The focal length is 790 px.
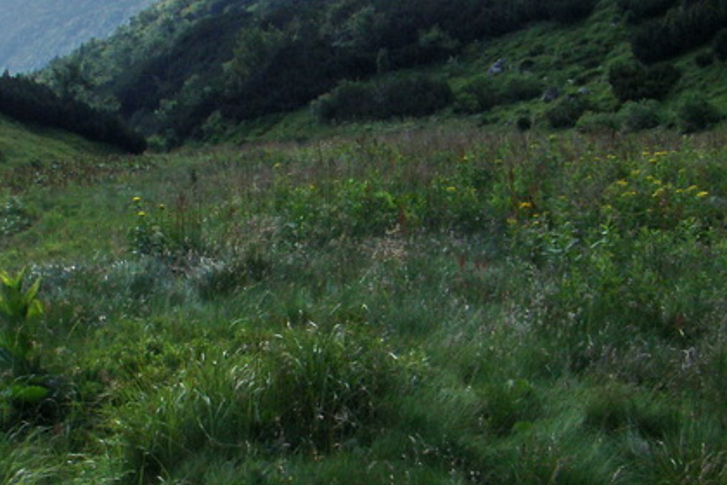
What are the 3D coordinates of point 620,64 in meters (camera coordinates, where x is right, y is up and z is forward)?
(11.94, 8.54, 41.08)

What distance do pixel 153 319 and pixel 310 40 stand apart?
6281cm

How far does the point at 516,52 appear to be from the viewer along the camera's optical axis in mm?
52917

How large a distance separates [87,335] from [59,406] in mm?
1047

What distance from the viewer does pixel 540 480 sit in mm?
3621

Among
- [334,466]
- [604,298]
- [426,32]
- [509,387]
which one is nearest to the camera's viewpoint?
[334,466]

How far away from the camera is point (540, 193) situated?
9.53 metres

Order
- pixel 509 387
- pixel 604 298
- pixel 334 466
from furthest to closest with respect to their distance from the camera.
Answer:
pixel 604 298 > pixel 509 387 > pixel 334 466

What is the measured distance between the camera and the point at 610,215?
809 centimetres

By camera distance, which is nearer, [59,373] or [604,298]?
[59,373]

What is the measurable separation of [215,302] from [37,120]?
53.4 meters

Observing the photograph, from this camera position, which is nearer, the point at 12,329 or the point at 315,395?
the point at 315,395

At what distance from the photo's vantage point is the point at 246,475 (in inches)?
140

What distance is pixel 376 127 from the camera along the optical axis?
4120 cm

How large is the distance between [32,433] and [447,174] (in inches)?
305

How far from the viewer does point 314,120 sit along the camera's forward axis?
175 feet

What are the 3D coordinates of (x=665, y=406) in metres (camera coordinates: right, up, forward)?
(1.50, -0.84, 4.42)

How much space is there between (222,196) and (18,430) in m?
7.04

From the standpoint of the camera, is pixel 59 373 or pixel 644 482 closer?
pixel 644 482

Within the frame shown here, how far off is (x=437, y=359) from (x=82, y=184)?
16.5 metres

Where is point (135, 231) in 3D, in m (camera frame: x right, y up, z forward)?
(-2.52, 0.13, 8.42)

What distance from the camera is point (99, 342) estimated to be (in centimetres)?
527

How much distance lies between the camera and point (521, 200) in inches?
374
